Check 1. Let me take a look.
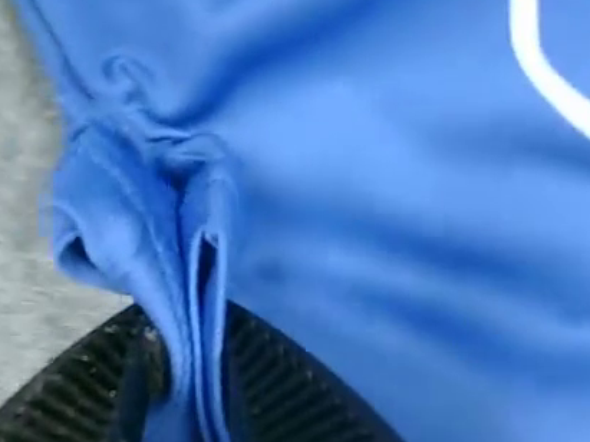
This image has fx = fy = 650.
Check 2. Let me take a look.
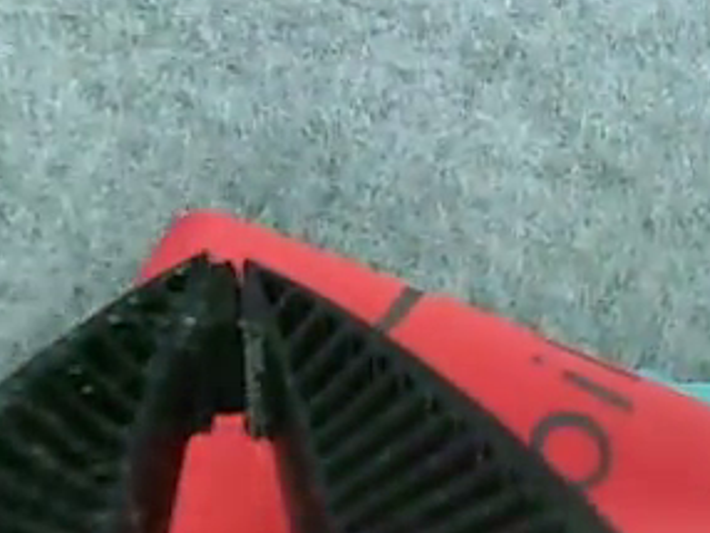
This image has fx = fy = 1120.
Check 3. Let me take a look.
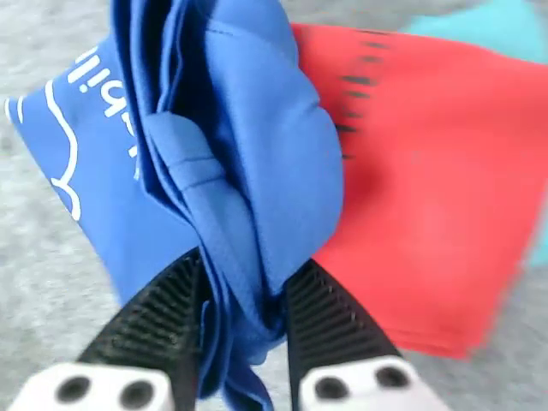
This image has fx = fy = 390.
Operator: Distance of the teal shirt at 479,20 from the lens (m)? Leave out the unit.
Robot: 0.193
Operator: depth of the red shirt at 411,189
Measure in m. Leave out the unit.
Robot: 0.179
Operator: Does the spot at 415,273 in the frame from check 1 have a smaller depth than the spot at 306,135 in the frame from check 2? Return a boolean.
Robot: True
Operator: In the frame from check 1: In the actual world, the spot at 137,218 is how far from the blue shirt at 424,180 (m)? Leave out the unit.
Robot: 0.062
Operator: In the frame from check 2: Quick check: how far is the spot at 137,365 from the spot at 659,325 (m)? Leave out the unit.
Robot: 0.136
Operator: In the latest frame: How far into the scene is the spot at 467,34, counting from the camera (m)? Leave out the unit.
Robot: 0.194
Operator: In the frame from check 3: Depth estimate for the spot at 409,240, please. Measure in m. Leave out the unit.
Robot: 0.185
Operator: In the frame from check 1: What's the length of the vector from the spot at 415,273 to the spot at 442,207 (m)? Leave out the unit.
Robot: 0.018
